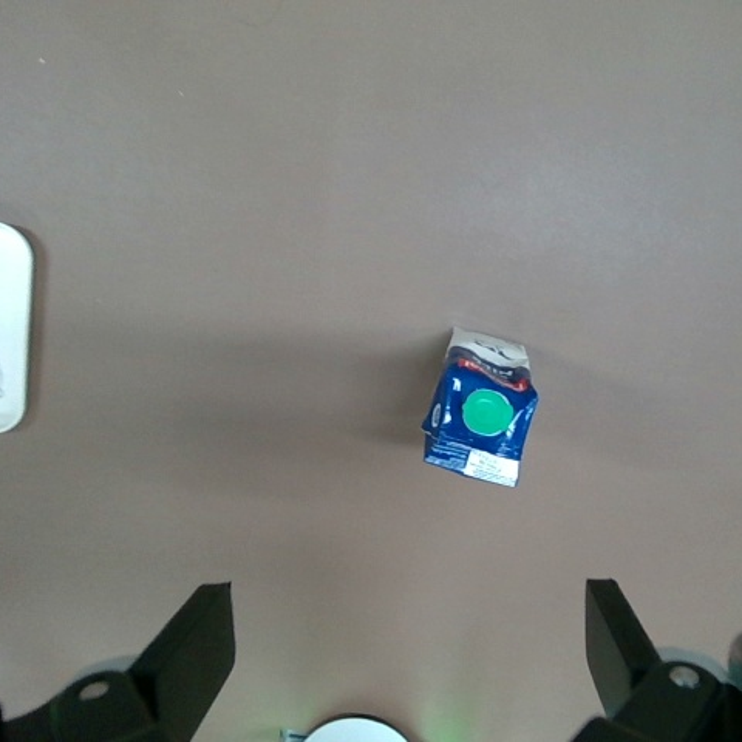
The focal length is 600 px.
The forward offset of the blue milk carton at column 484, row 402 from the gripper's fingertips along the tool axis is 10 inches.
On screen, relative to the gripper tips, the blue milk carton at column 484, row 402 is higher.
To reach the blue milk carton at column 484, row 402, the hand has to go right.
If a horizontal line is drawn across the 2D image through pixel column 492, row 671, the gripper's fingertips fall above it.
